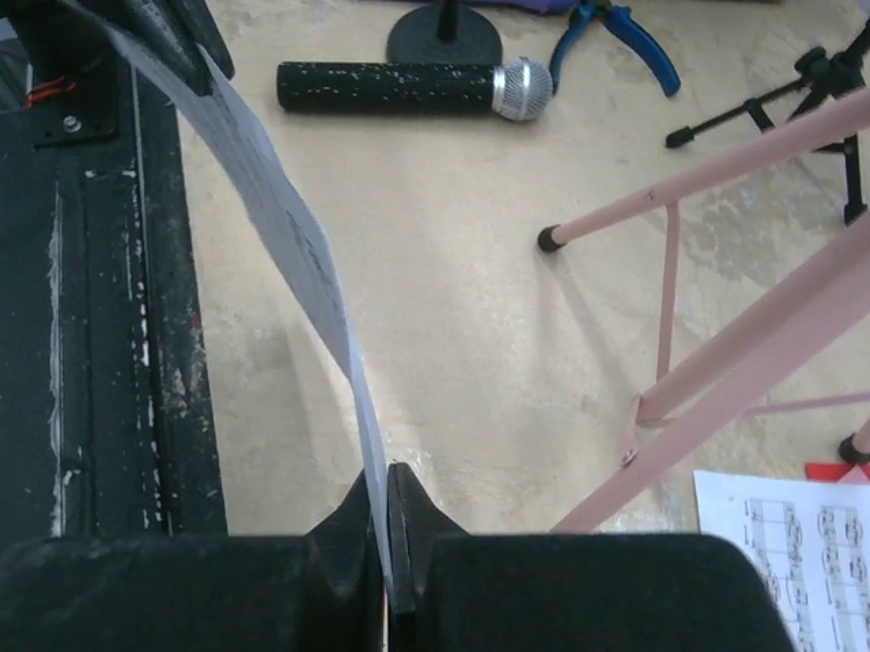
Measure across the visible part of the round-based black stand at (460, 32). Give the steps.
True size ≈ 10.0 cm
Endpoints: (392, 31), (498, 33)
Size in pixels = √((498 - 392)² + (33 - 31)²) = 106 px
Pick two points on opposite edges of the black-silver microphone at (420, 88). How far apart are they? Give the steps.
True size ≈ 23.1 cm
Endpoints: (277, 88), (551, 88)
Size in pixels = 551 - 277 = 274 px
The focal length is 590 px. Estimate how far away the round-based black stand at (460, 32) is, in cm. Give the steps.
Distance from the camera = focal length × true size / size in pixels = 590 × 10.0 / 106 = 55.7 cm
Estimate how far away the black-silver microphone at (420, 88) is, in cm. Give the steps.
Distance from the camera = focal length × true size / size in pixels = 590 × 23.1 / 274 = 49.7 cm
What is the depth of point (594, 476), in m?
0.40
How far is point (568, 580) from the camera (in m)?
0.03
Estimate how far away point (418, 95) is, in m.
0.50
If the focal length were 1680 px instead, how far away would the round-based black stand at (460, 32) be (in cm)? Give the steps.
Distance from the camera = focal length × true size / size in pixels = 1680 × 10.0 / 106 = 158.5 cm
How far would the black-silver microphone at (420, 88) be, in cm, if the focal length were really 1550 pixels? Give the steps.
Distance from the camera = focal length × true size / size in pixels = 1550 × 23.1 / 274 = 130.7 cm
